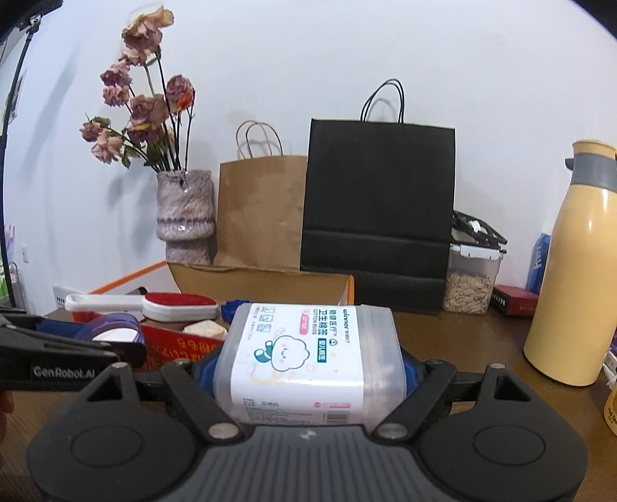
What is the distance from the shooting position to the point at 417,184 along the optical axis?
0.425 metres

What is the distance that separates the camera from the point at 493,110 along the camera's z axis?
1.430 feet

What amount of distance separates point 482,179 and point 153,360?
638mm

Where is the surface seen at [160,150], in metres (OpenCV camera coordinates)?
(-0.310, -0.269, 0.496)

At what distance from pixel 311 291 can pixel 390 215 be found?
179mm

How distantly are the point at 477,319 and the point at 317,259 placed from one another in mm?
306

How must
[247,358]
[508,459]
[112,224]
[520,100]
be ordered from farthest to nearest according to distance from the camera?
[112,224]
[520,100]
[247,358]
[508,459]

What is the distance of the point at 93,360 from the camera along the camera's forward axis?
4.04 inches

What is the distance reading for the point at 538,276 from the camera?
472mm

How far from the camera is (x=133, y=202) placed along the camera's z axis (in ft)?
2.273

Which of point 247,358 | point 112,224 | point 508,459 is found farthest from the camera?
point 112,224

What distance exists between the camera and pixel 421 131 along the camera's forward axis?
1.322 ft

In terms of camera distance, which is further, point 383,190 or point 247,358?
point 383,190

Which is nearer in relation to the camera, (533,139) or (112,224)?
(533,139)

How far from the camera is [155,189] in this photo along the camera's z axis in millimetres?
665

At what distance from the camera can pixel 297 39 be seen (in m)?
0.481

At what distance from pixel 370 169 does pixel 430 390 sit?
1.408 feet

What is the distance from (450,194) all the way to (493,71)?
1.185 feet

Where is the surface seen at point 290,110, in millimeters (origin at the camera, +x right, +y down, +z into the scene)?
(-41, -361, 539)

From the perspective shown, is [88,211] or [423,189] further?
[88,211]

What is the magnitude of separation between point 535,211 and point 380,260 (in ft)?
1.299

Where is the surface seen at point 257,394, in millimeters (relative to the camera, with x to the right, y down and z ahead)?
(-18, 38, 90)

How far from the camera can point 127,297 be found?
303mm
